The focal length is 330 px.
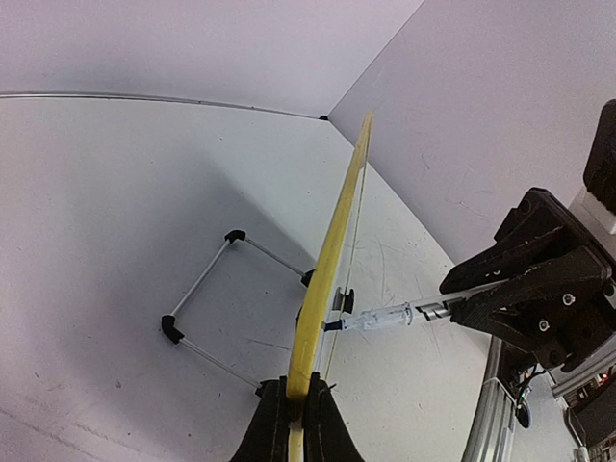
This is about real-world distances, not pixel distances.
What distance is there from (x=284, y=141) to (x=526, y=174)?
57.9cm

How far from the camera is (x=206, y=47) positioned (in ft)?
1.643

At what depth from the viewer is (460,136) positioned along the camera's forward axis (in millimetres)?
743

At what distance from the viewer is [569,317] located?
132mm

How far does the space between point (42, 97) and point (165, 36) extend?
0.211 meters

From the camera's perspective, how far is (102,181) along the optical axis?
31.7 centimetres

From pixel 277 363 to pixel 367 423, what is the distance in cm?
12.4

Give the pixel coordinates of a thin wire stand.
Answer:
(207,289)

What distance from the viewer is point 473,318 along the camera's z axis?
132mm

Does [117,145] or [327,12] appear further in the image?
[327,12]

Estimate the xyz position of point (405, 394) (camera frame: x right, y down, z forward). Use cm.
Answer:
(13.6, 21.7, 36.7)

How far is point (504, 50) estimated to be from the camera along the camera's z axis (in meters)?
0.624

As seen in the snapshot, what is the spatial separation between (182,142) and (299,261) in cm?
24.1

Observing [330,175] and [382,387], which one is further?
[330,175]

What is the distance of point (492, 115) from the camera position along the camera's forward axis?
68.2 cm

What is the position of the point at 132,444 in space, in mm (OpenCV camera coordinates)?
(-120, 156, 177)

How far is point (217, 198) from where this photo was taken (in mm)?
416

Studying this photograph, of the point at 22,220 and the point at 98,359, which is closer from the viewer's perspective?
the point at 98,359
